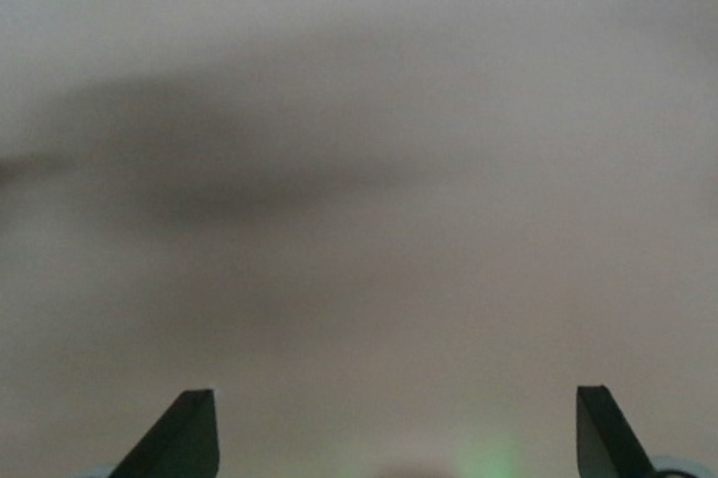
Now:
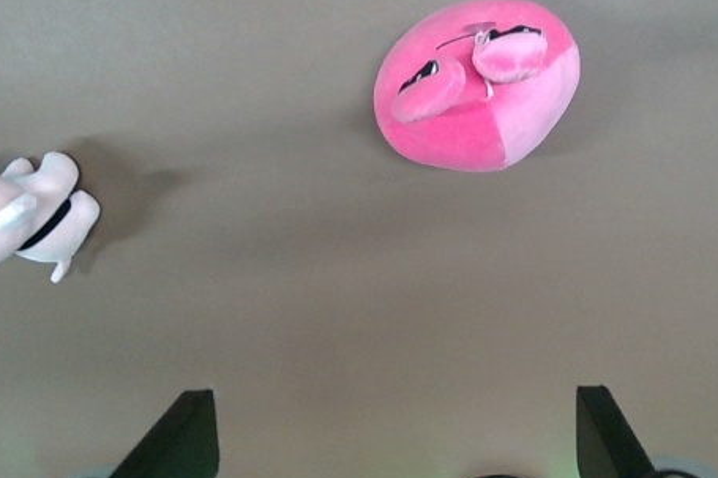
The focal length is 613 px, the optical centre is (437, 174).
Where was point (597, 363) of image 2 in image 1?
[513, 360]
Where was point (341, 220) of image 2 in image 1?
[220, 216]
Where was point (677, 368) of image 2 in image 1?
[596, 361]
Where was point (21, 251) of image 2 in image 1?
out of view
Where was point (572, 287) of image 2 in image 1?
[487, 283]
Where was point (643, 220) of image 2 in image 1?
[565, 209]
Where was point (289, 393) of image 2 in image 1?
hidden
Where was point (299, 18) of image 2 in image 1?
out of view
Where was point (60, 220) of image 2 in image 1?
out of view
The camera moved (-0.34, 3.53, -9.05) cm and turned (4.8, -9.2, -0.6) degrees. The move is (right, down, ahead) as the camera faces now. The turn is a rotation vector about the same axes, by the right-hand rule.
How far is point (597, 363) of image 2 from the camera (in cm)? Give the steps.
In image 1: (513, 360)
Lens distortion: small
Corrected for the turn = (513, 360) rotated by (-4.8, 9.2, 0.6) degrees = (618, 427)
Shift in y = 427 - 363 = 64 px
Pixels from centre = 427 - 174 = 253 px
Depth = (focal length * move down - pixels from centre * move ahead) / shift = (613 * 3.53 - 253 * (-9.05)) / 64 = (2163.89 - (-2289.65)) / 64 = 4453.54 / 64 = 69.6 cm
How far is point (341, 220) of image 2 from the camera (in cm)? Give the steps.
In image 1: (220, 216)
Lens distortion: small
Corrected for the turn = (220, 216) rotated by (-4.8, 9.2, 0.6) degrees = (324, 264)
Shift in y = 264 - 220 = 44 px
Pixels from centre = 264 - 174 = 90 px
Depth = (focal length * move down - pixels from centre * move ahead) / shift = (613 * 3.53 - 90 * (-9.05)) / 44 = (2163.89 - (-814.5)) / 44 = 2978.39 / 44 = 67.7 cm
